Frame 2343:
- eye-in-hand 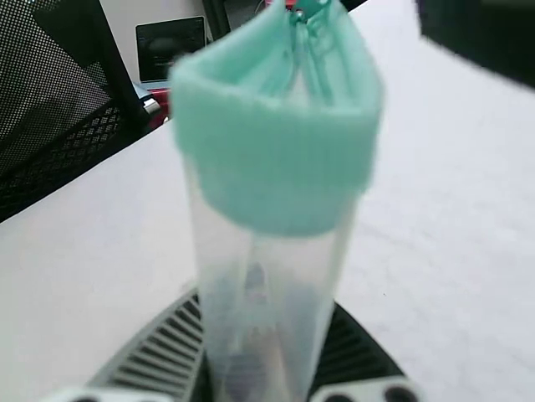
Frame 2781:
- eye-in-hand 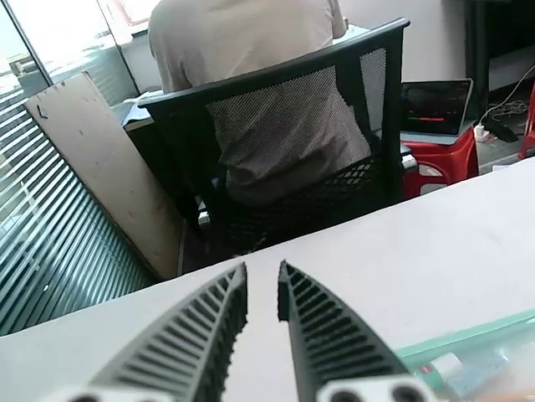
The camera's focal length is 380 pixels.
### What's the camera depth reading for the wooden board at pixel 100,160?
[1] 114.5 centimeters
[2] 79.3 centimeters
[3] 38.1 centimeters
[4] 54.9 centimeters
1

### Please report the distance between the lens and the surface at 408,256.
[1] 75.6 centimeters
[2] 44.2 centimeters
2

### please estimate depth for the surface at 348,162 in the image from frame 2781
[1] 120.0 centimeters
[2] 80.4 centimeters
2

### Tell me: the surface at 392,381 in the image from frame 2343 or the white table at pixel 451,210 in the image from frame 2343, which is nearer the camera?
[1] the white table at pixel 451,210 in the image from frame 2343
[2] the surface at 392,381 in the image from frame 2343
2

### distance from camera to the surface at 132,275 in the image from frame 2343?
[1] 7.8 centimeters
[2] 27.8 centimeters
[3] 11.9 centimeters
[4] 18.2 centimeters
2

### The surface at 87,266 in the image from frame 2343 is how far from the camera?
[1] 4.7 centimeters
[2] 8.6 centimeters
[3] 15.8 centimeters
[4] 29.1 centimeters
4

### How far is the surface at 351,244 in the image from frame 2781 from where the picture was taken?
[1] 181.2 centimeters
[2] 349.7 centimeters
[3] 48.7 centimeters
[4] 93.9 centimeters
3

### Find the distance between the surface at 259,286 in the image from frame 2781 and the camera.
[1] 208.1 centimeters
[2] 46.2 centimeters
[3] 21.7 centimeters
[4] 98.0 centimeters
2

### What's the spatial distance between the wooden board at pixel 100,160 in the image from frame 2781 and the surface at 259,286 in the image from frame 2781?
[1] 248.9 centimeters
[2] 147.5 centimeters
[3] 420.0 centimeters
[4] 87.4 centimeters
4

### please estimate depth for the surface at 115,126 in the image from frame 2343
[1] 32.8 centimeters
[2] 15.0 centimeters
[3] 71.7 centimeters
3

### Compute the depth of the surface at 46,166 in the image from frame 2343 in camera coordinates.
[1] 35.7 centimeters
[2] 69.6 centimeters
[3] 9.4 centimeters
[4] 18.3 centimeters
2

